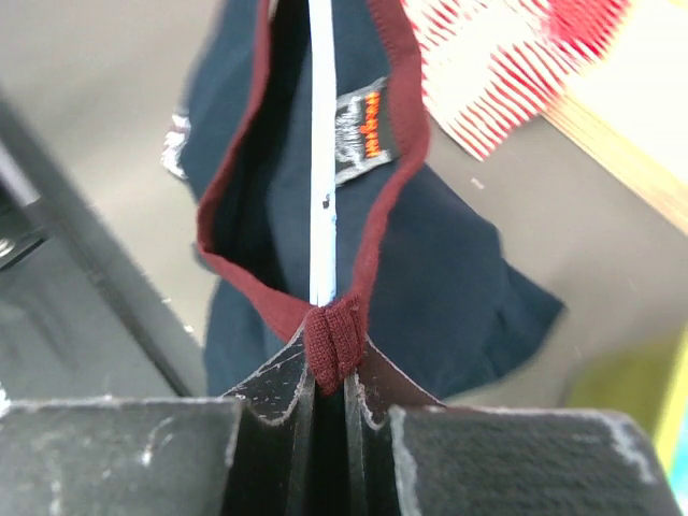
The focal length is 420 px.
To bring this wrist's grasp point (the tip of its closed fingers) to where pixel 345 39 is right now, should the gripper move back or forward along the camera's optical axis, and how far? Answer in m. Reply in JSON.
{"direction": "forward", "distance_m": 0.023}

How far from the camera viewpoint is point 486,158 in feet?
1.395

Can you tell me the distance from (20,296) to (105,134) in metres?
0.187

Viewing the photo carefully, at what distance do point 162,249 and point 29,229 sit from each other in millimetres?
138

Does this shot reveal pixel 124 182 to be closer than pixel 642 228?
No

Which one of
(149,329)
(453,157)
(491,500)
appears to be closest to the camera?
(491,500)

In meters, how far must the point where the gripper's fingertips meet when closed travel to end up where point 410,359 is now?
0.190

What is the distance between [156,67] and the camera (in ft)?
1.574

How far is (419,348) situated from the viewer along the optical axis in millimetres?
326

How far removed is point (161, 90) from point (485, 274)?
0.399 meters

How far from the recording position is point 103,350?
1.233 feet

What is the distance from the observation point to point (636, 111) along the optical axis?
431 millimetres

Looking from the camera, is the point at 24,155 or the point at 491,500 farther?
the point at 24,155

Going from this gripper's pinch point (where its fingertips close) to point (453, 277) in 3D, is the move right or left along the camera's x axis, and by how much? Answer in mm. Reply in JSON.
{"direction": "right", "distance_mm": 91}

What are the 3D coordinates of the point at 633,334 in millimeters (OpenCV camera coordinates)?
(255, 64, 366)

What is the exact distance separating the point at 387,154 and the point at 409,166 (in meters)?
0.011

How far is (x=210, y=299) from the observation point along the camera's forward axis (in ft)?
1.281

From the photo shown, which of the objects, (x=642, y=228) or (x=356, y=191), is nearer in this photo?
(x=356, y=191)

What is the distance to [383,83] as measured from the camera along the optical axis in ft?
0.558

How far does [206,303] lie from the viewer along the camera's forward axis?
39.1 centimetres

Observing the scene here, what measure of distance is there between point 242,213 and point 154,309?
209 mm

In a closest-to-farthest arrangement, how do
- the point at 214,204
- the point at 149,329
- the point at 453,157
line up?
the point at 214,204, the point at 149,329, the point at 453,157

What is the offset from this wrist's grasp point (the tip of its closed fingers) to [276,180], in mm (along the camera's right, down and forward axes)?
(-32, -63, 73)

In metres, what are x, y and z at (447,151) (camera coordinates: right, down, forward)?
(0.106, -0.113, 0.430)

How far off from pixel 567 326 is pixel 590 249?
7.9 cm

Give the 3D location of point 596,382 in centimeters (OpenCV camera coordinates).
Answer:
(18.0, 8.6, 29.8)

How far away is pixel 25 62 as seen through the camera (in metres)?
0.491
